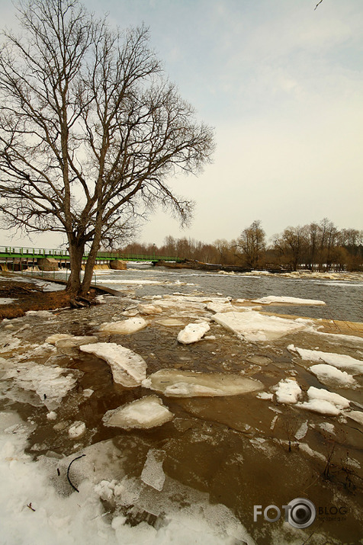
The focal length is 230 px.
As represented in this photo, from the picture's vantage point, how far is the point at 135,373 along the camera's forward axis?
3600 millimetres

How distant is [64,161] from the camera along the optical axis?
10.4 meters

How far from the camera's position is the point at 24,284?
13180 millimetres

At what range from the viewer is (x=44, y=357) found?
162 inches

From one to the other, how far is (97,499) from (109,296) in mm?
10882

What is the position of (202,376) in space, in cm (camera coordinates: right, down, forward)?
(33, 162, 354)

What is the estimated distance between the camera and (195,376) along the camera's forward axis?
353cm

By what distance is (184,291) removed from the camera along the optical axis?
15453 millimetres

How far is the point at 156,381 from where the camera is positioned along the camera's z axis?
338 centimetres

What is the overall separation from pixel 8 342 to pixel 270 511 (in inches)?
210

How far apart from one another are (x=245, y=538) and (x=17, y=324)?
6.84 m

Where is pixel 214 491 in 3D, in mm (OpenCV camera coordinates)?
(249, 1643, 1714)

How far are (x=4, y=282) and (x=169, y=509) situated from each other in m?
16.3

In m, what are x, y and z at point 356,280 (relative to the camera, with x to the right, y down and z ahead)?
(25.94, 1.13, 33.84)

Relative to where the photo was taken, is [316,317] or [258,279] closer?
[316,317]

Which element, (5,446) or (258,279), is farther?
(258,279)

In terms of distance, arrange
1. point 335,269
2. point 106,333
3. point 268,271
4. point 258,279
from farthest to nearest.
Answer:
point 335,269, point 268,271, point 258,279, point 106,333

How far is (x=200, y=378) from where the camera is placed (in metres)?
3.48

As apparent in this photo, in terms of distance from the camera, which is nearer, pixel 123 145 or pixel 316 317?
pixel 316 317

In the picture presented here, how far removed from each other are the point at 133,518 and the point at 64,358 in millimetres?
3133

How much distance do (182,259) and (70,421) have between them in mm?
72498

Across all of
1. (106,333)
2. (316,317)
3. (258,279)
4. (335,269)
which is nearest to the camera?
(106,333)

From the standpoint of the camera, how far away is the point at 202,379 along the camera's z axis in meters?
3.46
